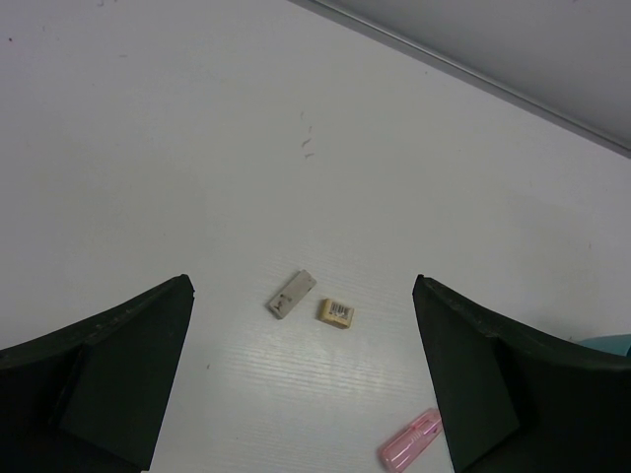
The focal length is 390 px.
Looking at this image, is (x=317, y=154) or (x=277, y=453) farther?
(x=317, y=154)

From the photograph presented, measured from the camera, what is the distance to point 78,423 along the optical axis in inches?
3.11

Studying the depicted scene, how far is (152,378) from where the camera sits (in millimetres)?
113

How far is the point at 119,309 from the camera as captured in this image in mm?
108

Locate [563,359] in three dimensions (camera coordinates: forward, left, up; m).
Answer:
(0.068, -0.043, -0.022)

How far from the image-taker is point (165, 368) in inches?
4.86

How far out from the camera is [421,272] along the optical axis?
0.468 m

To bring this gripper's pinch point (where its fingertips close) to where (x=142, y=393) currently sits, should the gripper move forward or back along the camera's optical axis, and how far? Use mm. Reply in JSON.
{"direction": "back", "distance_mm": 42}

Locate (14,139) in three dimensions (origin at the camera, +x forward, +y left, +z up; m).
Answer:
(0.357, 0.285, 0.091)

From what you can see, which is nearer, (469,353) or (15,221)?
(469,353)

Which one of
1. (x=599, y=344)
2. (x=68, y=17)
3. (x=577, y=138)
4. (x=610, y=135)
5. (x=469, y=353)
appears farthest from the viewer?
(x=610, y=135)

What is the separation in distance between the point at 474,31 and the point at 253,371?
594 mm

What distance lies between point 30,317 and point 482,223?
0.518m

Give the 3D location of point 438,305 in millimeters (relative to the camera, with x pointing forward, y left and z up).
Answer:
(121, -37, -22)

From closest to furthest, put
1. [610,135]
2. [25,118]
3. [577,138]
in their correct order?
[25,118] → [577,138] → [610,135]

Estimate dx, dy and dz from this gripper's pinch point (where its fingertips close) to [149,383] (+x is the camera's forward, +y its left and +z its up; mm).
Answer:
(-37, 43, -24)

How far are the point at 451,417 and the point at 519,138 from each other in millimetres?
614

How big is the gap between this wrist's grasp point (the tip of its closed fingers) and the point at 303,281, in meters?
0.255

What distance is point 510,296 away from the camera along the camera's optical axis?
0.506 meters

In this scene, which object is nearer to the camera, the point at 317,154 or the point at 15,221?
the point at 15,221

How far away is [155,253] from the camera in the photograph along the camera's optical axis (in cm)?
36.9

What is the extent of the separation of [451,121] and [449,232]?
18.0 centimetres

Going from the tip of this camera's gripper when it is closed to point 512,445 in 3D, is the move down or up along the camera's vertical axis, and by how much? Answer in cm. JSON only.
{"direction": "down", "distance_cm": 2.3}

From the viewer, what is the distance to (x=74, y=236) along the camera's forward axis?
13.76 inches

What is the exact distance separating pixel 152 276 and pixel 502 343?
0.342m

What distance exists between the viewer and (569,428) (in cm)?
6.0
